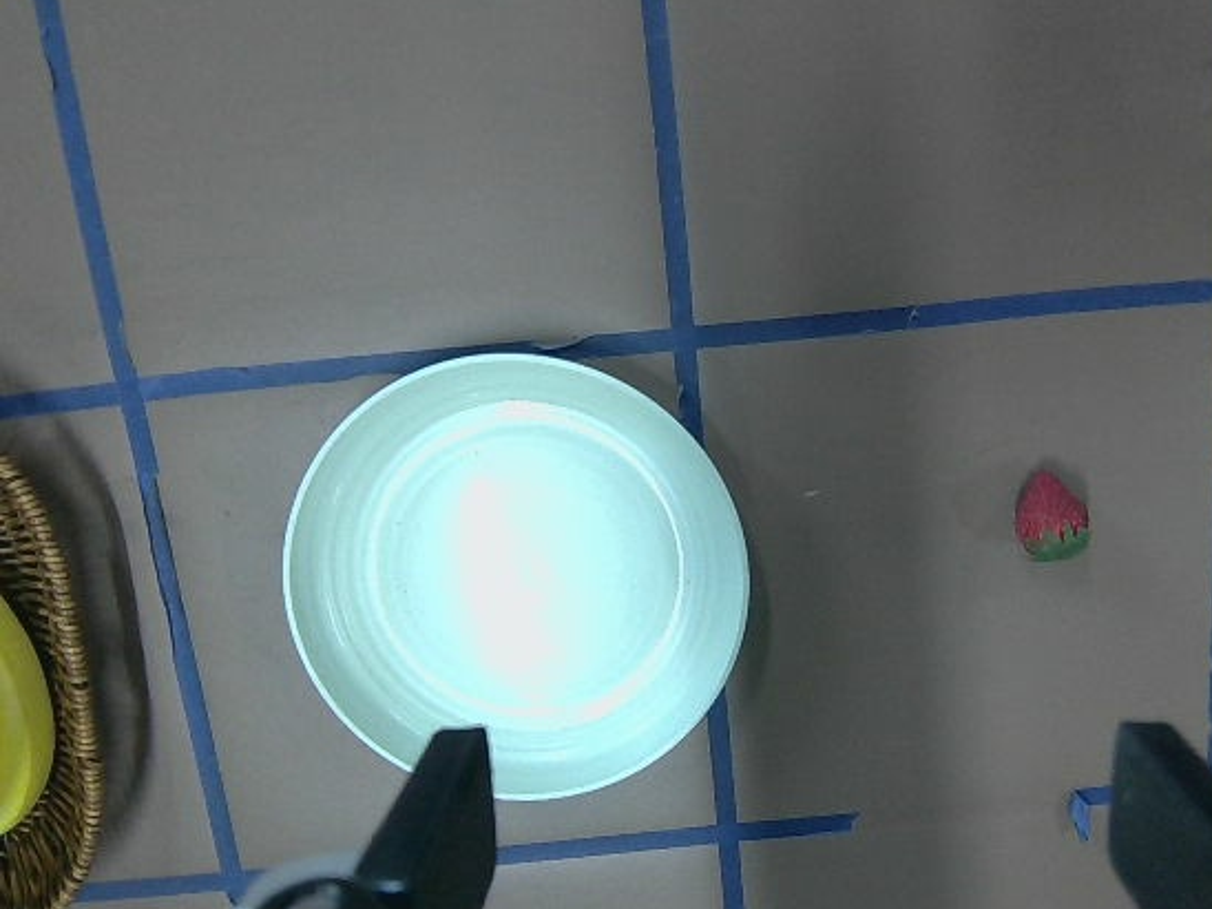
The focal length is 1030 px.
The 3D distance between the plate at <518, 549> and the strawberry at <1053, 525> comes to 234 millimetres.
